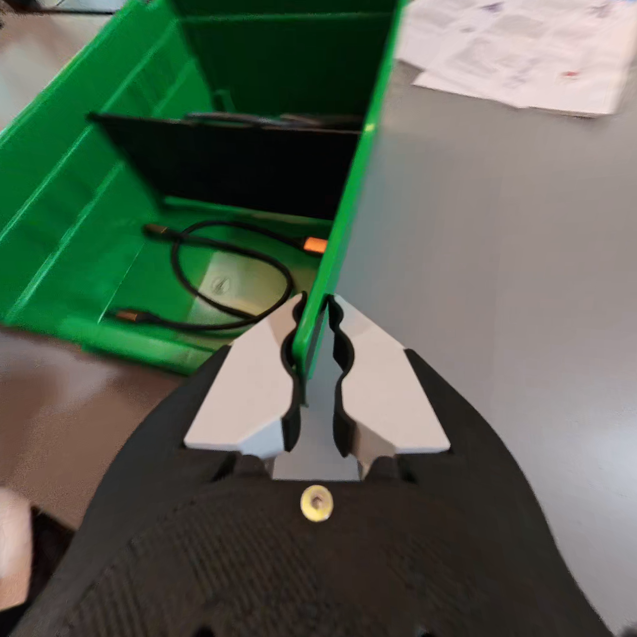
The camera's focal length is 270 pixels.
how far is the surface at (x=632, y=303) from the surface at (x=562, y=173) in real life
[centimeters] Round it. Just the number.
12
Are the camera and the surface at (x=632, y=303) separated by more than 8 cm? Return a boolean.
true
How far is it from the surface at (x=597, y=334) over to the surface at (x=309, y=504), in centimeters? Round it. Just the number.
22
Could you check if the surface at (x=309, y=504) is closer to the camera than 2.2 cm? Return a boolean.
false
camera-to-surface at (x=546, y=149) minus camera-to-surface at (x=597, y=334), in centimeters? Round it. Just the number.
6
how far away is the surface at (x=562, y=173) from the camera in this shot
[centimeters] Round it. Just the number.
22
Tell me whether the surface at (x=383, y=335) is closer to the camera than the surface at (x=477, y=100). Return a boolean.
true
